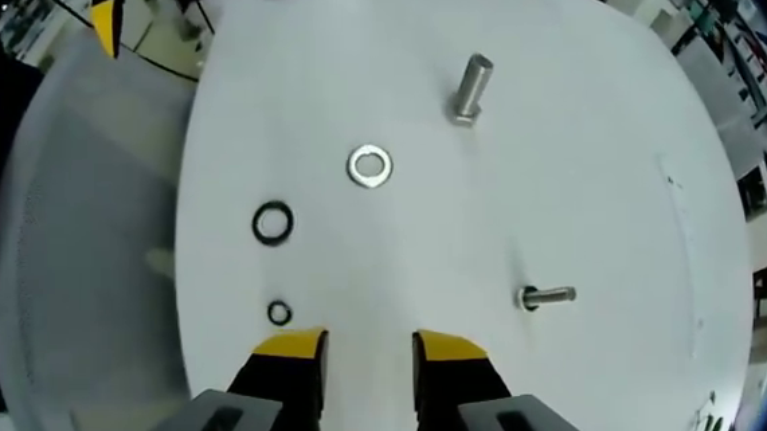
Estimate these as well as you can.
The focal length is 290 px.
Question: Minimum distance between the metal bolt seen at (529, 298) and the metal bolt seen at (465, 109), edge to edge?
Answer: about 13.7 cm

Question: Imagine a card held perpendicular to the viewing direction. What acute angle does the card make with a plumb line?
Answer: about 72 deg

